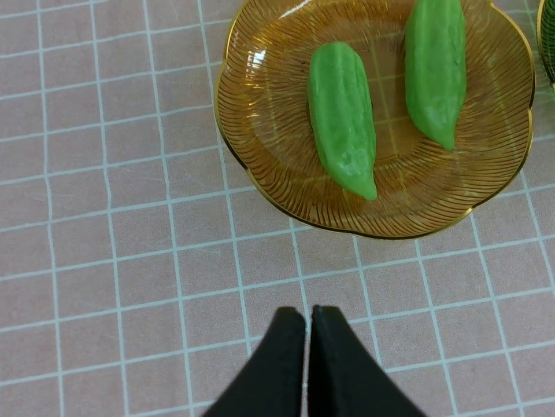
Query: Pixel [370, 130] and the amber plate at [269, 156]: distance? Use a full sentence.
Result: The real-world distance between pixel [370, 130] and the amber plate at [269, 156] is approximately 8.6cm.
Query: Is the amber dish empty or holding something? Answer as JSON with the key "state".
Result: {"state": "holding something"}
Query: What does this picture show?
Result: Two green, vegetable-like objects lie in a scalloped amber glass dish on a tiled surface, with dark gripper fingers at the bottom and part of a green ribbed item at the right edge.
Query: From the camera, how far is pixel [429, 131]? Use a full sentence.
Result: As far as I can tell, pixel [429, 131] is 40.6cm from the camera.
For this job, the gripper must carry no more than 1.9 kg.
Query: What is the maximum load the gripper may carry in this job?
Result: The gripper may carry at most 1.9 kg.
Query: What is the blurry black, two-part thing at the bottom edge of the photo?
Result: The gripper's fingers
